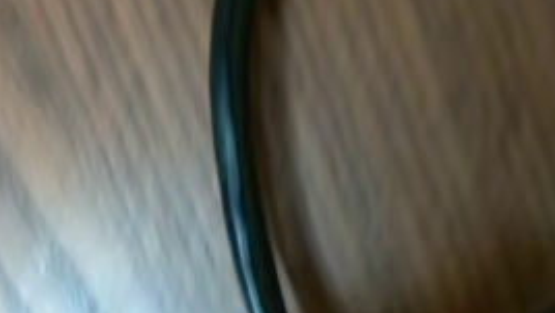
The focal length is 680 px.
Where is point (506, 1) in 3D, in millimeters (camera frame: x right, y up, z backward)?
(27, 18, -82)

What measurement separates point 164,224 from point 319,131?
2.6 cm

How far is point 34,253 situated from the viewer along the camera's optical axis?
3.94 inches

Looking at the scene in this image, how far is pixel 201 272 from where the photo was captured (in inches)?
3.69

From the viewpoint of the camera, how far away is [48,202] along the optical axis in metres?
0.099

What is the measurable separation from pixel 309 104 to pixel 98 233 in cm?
3.6

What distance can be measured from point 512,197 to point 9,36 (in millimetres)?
73

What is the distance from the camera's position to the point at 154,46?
0.093 m

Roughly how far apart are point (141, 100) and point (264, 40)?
19 mm

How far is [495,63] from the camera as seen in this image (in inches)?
3.25

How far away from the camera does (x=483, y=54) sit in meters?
0.083

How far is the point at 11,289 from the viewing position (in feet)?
0.333

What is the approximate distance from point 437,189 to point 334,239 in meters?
0.015

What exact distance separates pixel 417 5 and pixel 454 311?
3.9 cm

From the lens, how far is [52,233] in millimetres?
99

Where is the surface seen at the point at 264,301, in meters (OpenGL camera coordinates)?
(-0.002, -0.019, -0.087)

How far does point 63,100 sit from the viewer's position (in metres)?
0.097

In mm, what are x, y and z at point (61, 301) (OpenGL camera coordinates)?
(-33, -22, -100)
